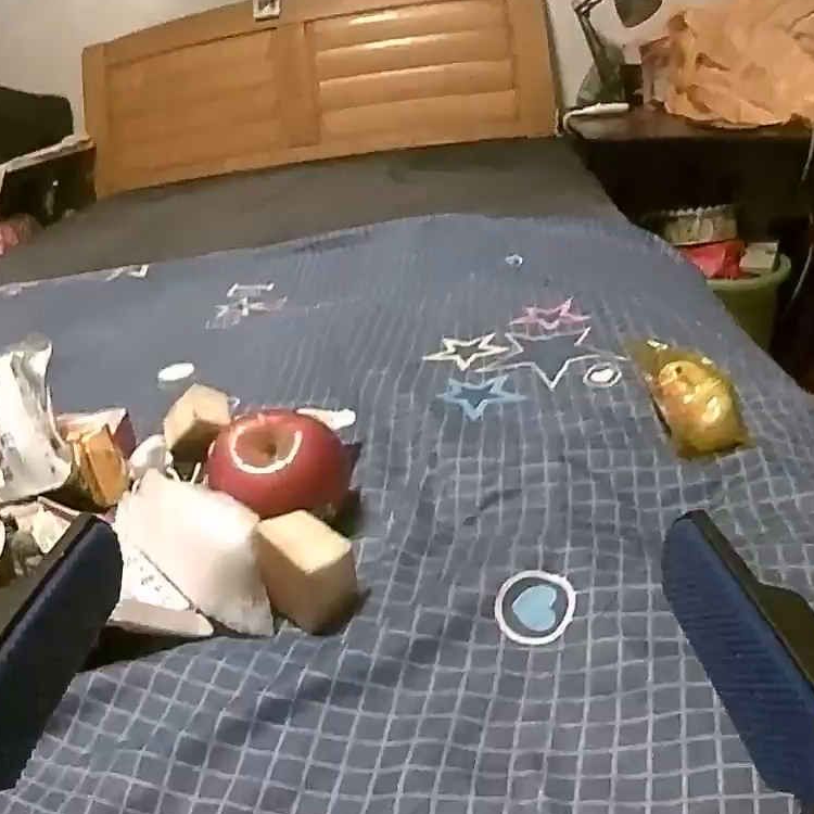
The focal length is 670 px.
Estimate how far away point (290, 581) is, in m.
0.280
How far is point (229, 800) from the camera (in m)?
0.194
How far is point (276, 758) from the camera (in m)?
0.212
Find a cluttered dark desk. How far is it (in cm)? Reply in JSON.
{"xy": [772, 152], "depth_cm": 119.8}
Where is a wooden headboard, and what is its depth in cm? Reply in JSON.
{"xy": [316, 71], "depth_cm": 186.4}
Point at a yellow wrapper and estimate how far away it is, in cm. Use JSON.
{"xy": [690, 396], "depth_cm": 36.5}
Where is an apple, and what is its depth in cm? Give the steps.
Location: (278, 461)
Edges: (204, 463), (350, 463)
Size in pixels = 350 − 204 = 146 px
Actual size ≈ 7.9 cm
Distance from the camera = focal length × actual size ÷ size in pixels = 670 × 7.9 ÷ 146 = 36.3 cm
